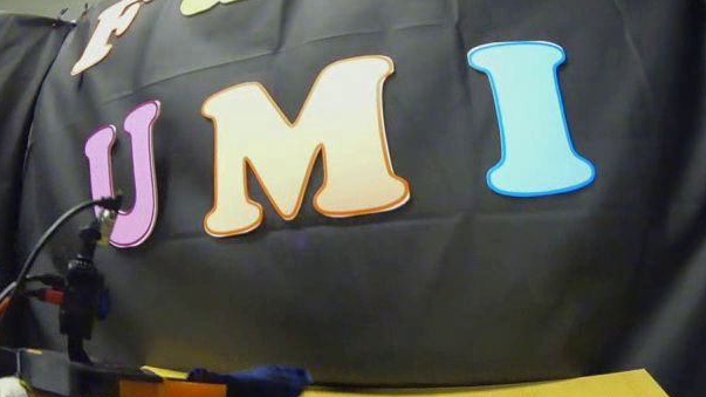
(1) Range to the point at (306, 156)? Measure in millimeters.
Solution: Around 621 millimeters.
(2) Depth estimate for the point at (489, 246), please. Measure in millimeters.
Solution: 521 millimeters or so.
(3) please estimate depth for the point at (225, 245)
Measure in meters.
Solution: I'd estimate 0.648 meters.
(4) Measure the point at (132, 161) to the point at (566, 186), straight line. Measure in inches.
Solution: Approximately 33.3 inches.
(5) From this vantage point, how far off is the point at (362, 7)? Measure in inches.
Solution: 26.1 inches, roughly.
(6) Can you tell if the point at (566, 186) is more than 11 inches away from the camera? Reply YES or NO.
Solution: YES.
